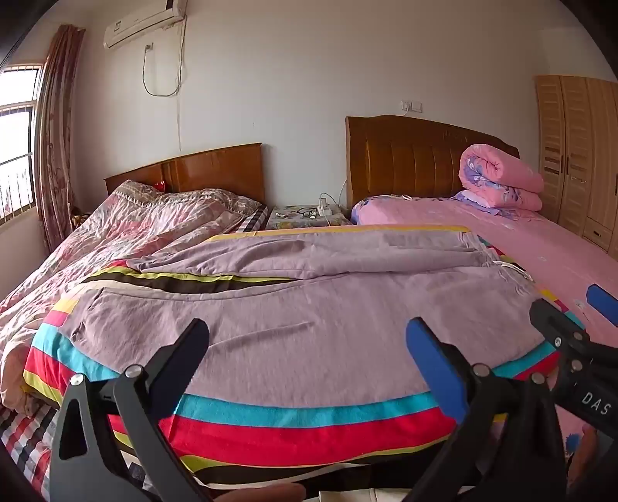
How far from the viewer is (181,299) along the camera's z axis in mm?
350

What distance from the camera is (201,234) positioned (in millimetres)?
1100

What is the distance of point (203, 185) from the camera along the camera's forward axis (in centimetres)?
165.0

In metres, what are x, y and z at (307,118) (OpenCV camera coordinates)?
(-0.004, -0.965, 1.512)

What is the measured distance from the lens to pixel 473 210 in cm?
122.3

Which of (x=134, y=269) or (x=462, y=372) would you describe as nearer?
(x=462, y=372)

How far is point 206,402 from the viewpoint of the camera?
19.9 centimetres

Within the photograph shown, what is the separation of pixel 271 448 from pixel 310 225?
1282mm

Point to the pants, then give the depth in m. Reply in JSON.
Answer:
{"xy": [309, 309], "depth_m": 0.330}

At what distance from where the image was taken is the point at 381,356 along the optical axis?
0.825 ft

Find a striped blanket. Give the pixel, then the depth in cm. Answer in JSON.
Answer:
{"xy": [294, 417], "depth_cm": 19.1}

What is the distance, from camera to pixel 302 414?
0.195 metres

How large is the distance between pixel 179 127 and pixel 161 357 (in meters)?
1.984

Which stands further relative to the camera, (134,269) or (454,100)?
(454,100)

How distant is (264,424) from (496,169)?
1681mm

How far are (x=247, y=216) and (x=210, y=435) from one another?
1.430 m

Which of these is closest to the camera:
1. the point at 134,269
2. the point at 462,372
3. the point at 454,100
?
the point at 462,372

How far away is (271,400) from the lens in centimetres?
20.6

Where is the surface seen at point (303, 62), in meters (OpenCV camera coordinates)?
(-0.033, -1.386, 1.321)
